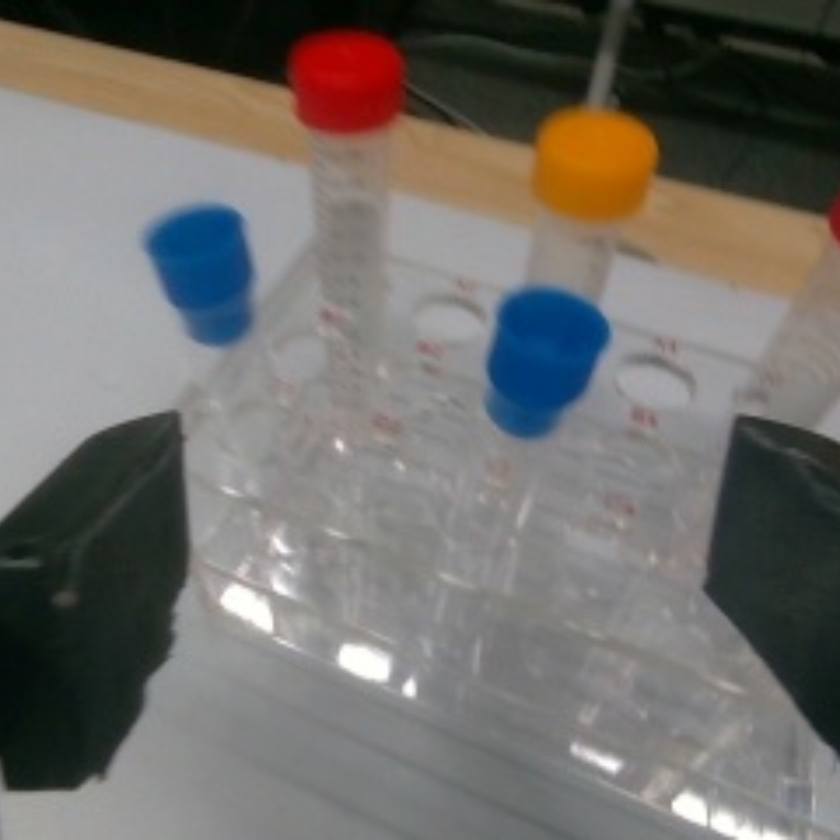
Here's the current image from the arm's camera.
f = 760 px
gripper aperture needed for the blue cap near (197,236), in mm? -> 15 mm
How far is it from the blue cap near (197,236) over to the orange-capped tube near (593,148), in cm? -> 7 cm
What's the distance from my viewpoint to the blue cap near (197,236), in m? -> 0.12 m
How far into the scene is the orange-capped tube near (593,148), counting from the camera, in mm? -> 131 mm
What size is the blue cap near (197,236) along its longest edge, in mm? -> 23 mm
